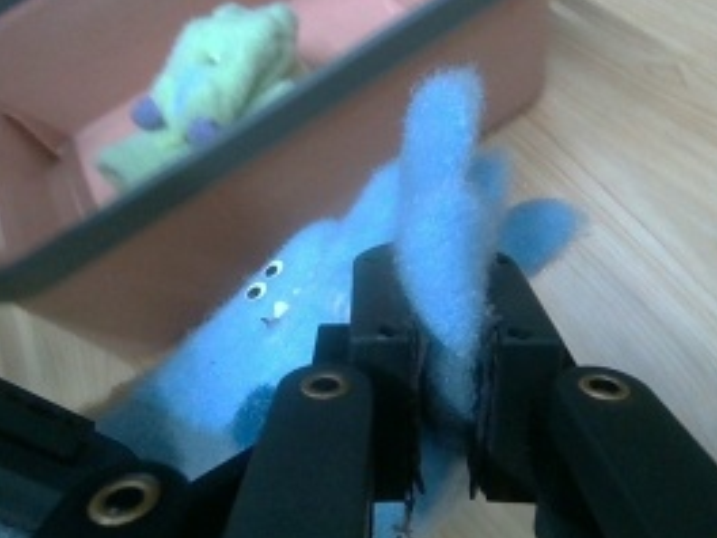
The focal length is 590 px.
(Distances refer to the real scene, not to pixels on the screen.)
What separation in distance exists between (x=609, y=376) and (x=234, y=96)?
0.760ft

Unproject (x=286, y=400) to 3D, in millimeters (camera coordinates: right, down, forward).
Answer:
(-8, 15, 68)

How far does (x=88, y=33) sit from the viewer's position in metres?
0.33

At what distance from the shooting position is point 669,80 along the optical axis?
264 mm

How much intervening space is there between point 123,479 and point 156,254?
166 mm

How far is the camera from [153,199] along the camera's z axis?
0.20 m

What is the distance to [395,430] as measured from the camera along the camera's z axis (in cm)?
7.9

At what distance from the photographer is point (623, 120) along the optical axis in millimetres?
260

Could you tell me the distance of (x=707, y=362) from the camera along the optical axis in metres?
0.20

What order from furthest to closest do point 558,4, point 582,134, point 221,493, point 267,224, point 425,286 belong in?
point 558,4 → point 582,134 → point 267,224 → point 425,286 → point 221,493

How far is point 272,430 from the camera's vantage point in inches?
2.50

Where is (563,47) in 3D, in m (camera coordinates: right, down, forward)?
(0.103, -0.111, 0.292)

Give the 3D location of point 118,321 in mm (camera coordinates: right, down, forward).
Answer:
(-95, 21, 235)

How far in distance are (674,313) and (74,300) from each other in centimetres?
21.6

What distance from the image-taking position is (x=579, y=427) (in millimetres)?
63

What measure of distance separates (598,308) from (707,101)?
0.11 m

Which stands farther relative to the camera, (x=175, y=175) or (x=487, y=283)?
(x=175, y=175)

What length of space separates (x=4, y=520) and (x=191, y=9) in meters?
0.32

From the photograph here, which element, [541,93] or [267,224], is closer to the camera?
[267,224]

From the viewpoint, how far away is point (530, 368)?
7.5 centimetres

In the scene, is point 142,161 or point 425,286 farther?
point 142,161

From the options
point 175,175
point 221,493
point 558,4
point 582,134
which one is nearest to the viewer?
point 221,493

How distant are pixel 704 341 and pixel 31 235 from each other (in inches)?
11.40
